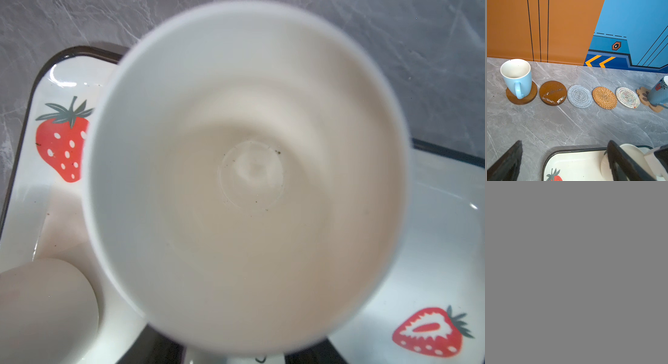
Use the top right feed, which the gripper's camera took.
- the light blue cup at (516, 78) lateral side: left
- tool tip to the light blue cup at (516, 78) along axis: 198 millimetres
